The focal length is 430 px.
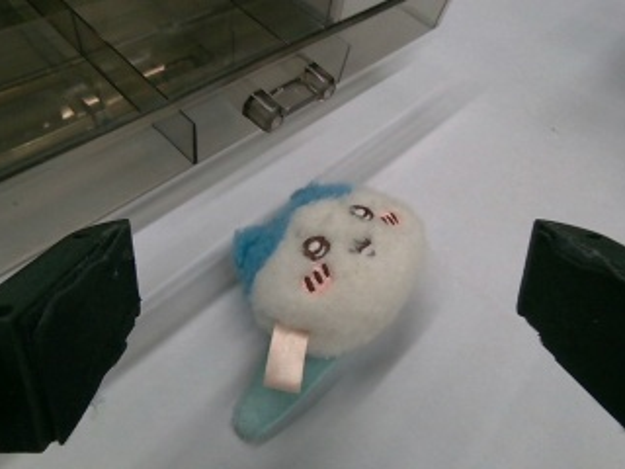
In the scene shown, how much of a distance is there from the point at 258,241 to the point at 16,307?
8.0 cm

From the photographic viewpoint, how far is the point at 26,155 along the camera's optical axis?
6.42 inches

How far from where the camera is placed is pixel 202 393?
12.9 centimetres

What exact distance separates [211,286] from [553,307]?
0.348ft

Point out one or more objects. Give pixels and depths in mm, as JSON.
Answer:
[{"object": "small white plush toy", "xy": [336, 280], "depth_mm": 122}]

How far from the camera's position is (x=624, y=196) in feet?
0.698

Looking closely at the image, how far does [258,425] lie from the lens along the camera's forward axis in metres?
0.123

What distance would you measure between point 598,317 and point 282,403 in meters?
0.085

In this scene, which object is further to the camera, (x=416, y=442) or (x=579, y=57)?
(x=579, y=57)

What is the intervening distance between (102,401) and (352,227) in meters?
0.091

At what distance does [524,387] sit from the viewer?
14.7cm

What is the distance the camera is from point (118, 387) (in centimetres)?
12.7

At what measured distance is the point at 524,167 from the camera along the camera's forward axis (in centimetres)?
21.2

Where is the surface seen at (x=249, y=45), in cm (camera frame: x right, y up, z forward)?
(-3.1, 9.2, 20.5)

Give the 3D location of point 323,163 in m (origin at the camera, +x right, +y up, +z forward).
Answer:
(0.005, 0.032, 0.192)

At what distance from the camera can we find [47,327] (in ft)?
0.203

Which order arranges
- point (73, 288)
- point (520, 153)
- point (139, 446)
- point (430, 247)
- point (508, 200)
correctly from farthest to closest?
1. point (520, 153)
2. point (508, 200)
3. point (430, 247)
4. point (139, 446)
5. point (73, 288)

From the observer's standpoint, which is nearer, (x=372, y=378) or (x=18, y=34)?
(x=372, y=378)
